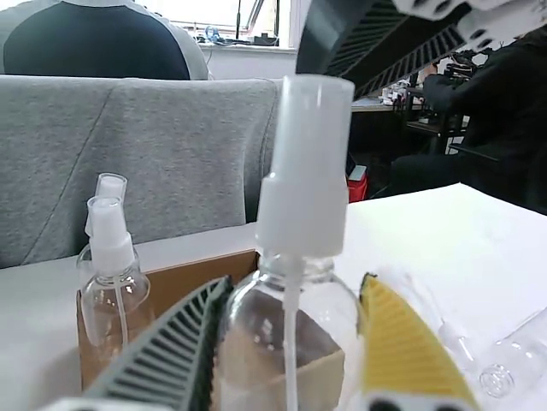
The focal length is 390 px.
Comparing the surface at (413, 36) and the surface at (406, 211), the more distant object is the surface at (406, 211).
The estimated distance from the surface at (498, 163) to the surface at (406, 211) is 125.2 centimeters.
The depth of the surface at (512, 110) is 163.6 centimeters.
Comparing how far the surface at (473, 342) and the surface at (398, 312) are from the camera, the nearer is the surface at (398, 312).
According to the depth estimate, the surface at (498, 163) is 162.4 centimeters from the camera.
